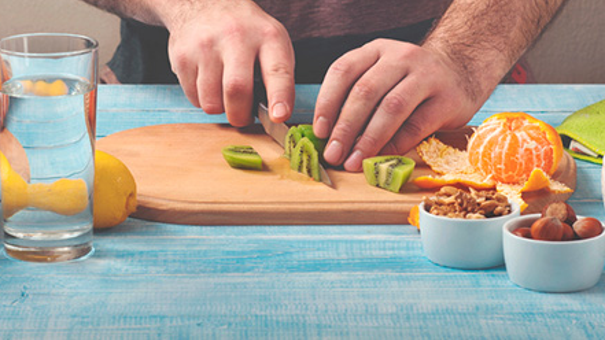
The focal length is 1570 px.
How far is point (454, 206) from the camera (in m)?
1.01
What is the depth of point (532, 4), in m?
1.43
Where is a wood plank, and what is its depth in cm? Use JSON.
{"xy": [262, 193], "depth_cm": 109.9}
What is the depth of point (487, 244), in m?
0.99
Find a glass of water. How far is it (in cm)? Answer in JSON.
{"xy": [45, 143], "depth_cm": 99.8}
